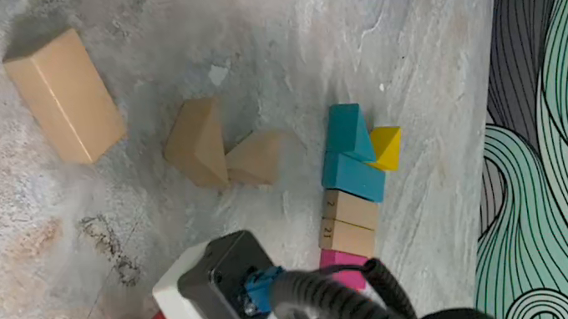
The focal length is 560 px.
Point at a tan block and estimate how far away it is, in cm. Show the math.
Pixel: (68, 102)
Edges: (40, 48), (98, 157)
Apparent size = √((98 − 40)² + (157 − 48)²) = 123 px
Actual size ≈ 5.8 cm
Distance = focal length × actual size ÷ apparent size = 560 × 5.8 ÷ 123 = 26.4 cm
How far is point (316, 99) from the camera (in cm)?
49.0
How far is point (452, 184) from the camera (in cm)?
71.2
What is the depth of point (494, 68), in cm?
87.0
